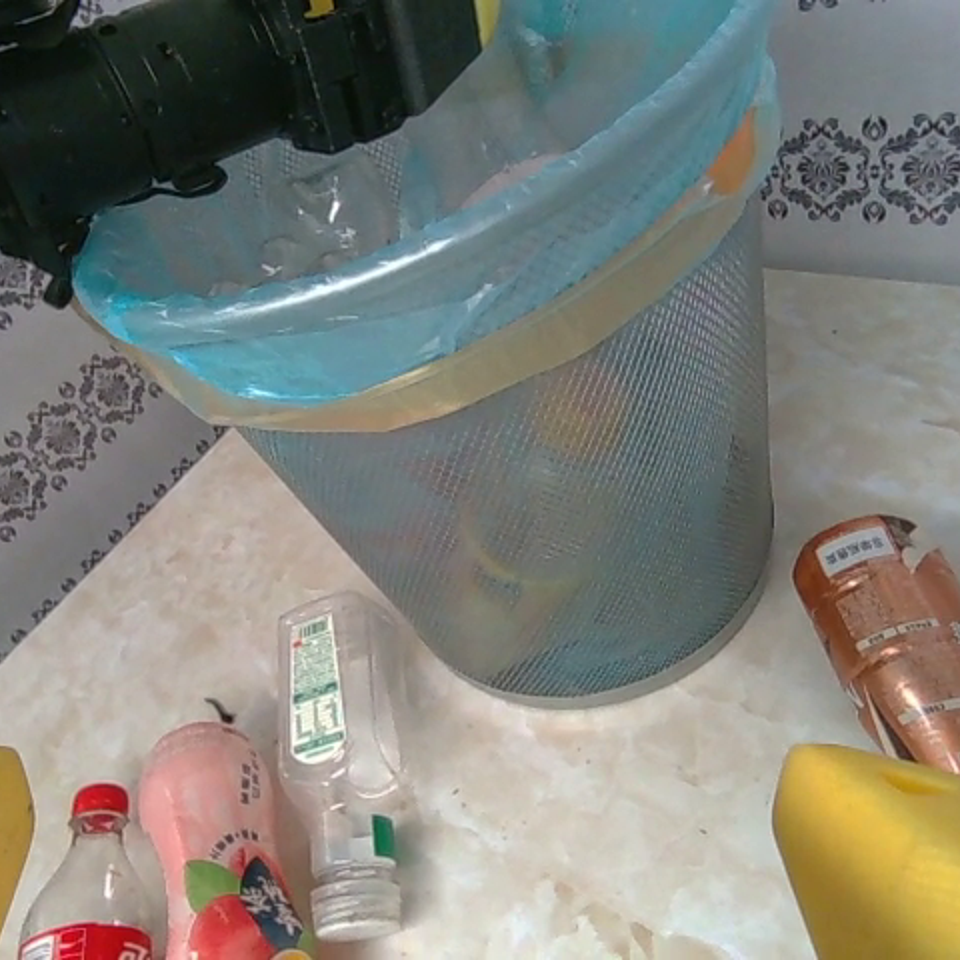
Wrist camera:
(1) If the gripper were to line up with the pink bottle at (x=205, y=785), would it shift left or right?
Solution: Left
(2) Is the TCP nearer the red-labelled bottle at (x=89, y=915) or the brown bottle at (x=921, y=669)?
Solution: The brown bottle
(3) How far must the end effector move forward until its tips are level with the pink bottle at (x=205, y=785) (centimeters)? Say it as you would aloud.
Solution: Twenty-two centimetres
